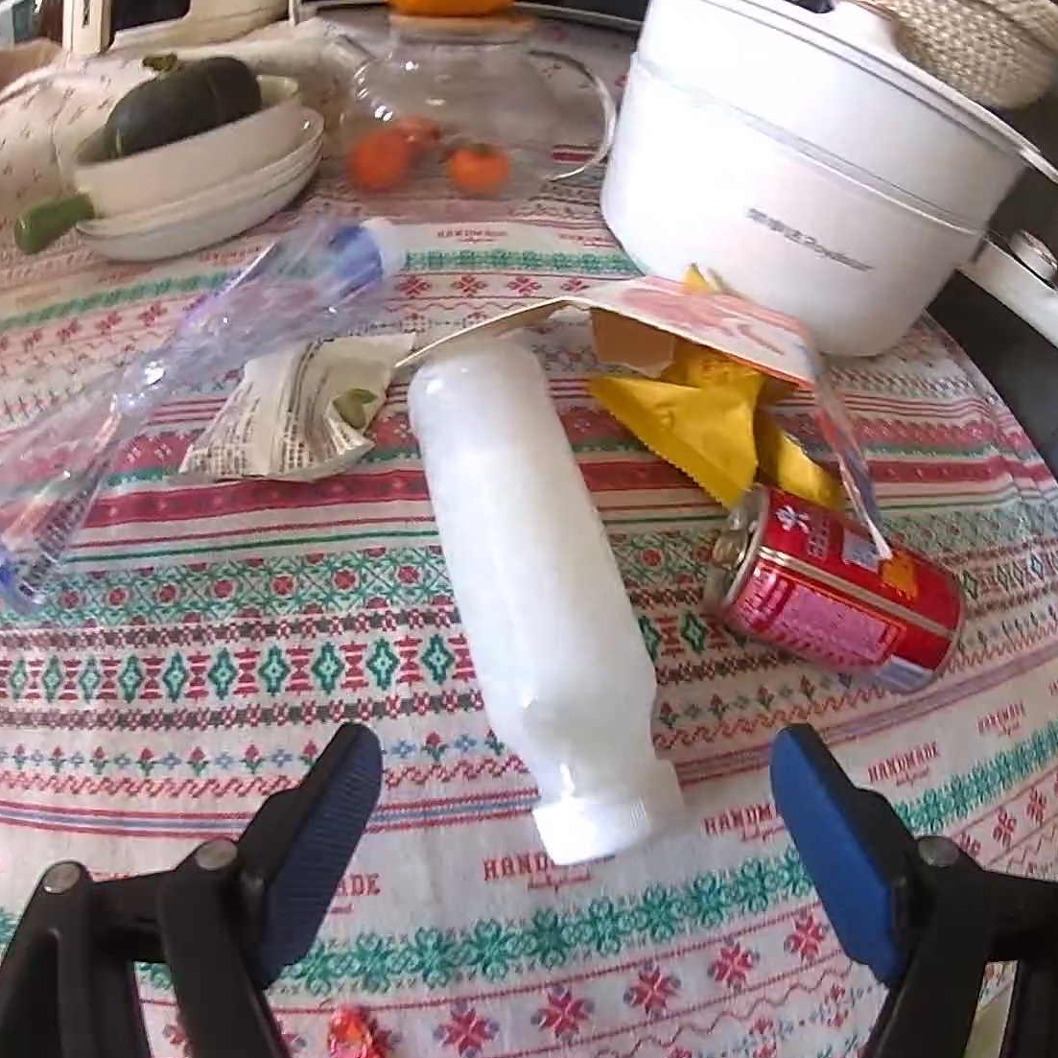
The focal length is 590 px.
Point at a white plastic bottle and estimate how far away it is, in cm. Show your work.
Position in the image: (533, 589)
Edges: (462, 622), (620, 571)
Size in the image = √((620 - 462)² + (622 - 571)²) = 166 px
Real size ≈ 4.7 cm
Distance from the camera = focal length · real size / size in the image = 590 · 4.7 / 166 = 16.7 cm
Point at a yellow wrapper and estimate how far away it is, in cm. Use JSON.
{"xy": [696, 415], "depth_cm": 21.4}
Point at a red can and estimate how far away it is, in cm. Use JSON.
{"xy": [838, 599], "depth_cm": 17.1}
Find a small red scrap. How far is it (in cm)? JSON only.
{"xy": [355, 1045], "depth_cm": 11.8}
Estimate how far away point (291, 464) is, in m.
0.180
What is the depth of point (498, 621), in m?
0.156
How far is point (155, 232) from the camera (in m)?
0.214
